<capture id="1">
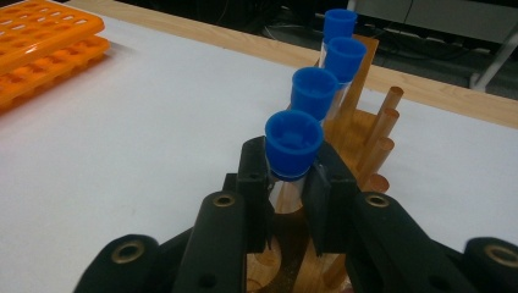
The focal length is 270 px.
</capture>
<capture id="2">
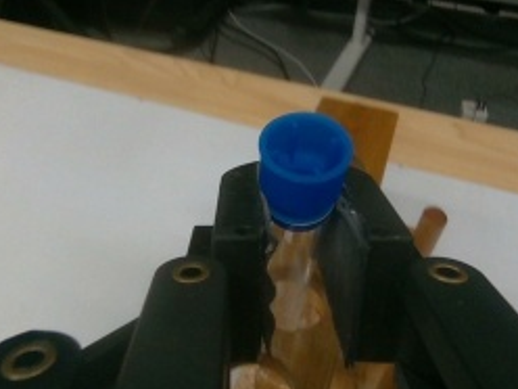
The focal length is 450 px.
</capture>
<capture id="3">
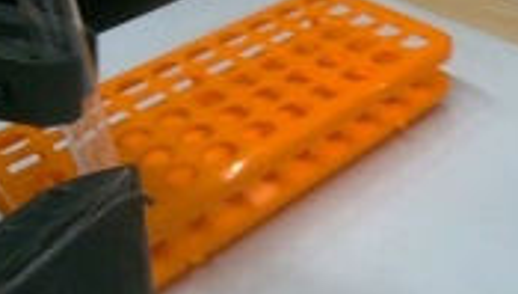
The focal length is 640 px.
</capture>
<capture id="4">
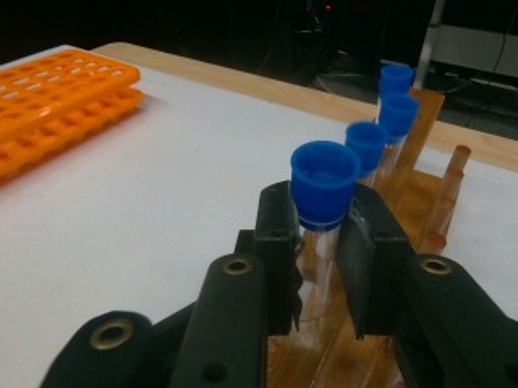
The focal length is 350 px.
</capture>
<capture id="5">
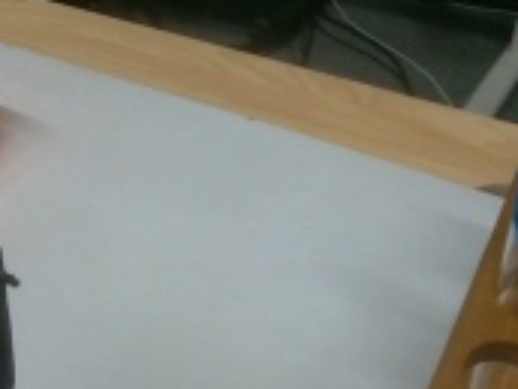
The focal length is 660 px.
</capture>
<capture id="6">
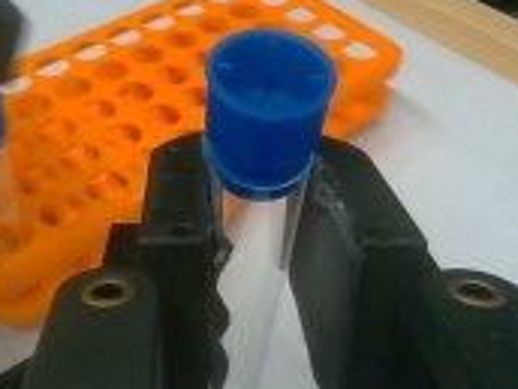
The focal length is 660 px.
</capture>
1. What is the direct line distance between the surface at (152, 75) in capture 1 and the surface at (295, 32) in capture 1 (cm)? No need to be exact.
Roughly 173 centimeters.
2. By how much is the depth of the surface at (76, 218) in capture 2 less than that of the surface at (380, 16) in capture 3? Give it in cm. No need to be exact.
13 centimeters.
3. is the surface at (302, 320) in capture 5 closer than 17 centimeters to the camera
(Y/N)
N.
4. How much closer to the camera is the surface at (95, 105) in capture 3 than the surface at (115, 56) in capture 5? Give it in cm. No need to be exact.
28 centimeters.
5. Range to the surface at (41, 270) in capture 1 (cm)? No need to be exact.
Roughly 17 centimeters.
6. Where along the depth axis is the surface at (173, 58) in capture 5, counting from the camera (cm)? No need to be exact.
Roughly 49 centimeters.
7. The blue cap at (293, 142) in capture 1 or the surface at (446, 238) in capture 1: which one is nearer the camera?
The blue cap at (293, 142) in capture 1.
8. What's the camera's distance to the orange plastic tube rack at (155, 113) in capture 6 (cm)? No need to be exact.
Roughly 31 centimeters.
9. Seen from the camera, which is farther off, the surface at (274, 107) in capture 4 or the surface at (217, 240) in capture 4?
The surface at (274, 107) in capture 4.
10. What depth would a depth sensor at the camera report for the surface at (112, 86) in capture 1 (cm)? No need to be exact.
Roughly 30 centimeters.
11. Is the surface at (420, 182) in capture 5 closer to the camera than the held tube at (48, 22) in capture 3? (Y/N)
N.
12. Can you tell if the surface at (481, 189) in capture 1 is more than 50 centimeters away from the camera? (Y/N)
N.
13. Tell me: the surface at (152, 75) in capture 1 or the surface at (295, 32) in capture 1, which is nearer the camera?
The surface at (152, 75) in capture 1.
